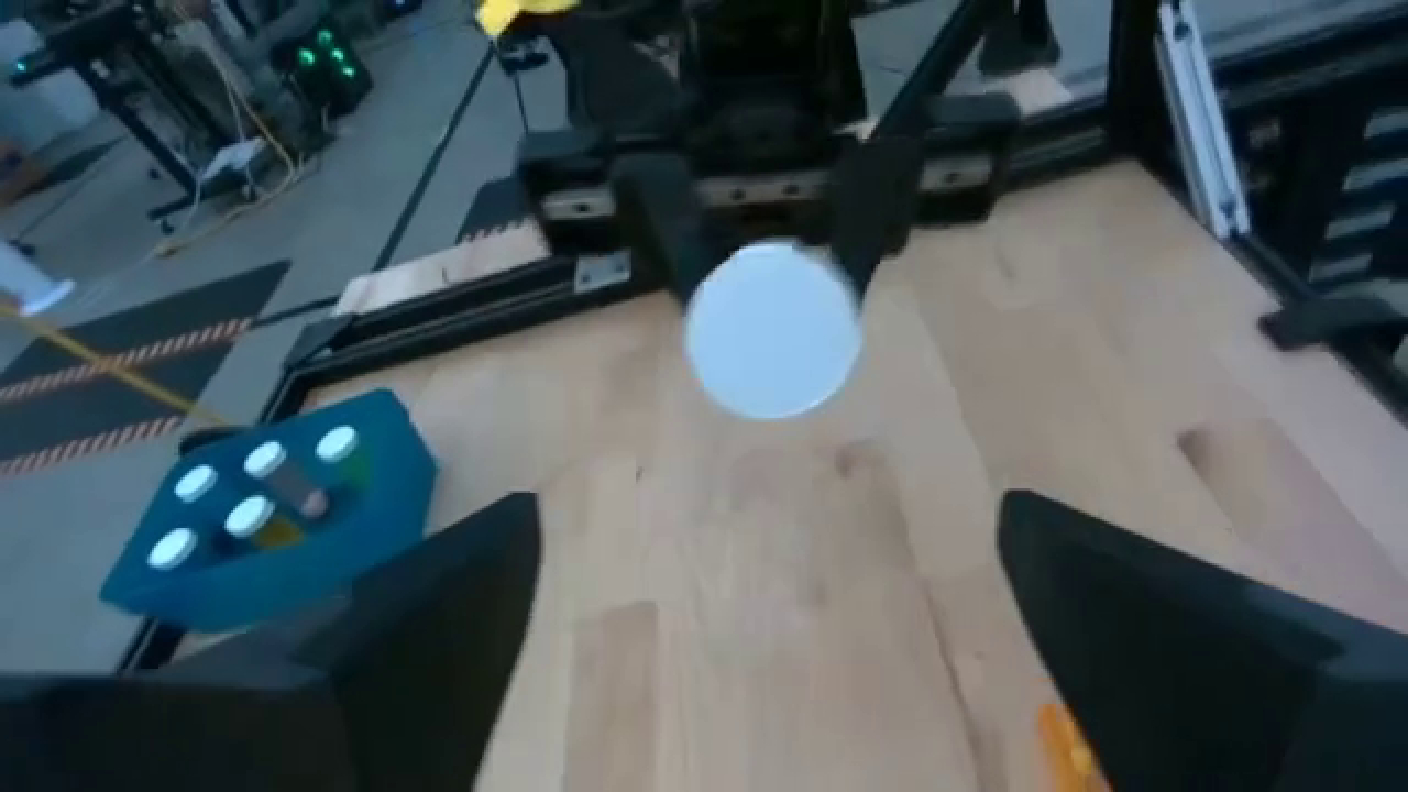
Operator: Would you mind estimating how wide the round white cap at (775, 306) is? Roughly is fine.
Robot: About 5cm.
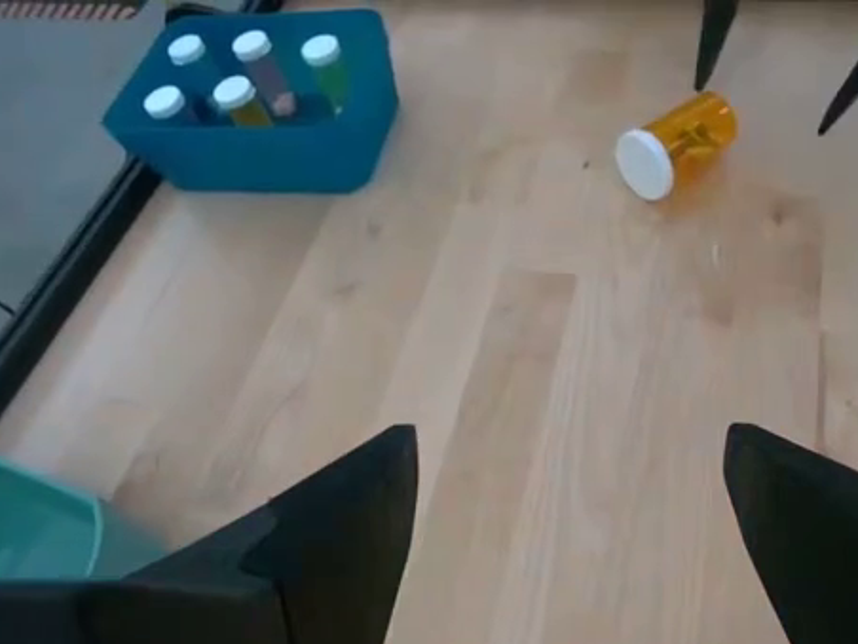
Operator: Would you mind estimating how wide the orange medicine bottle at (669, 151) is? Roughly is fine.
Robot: About 4cm.
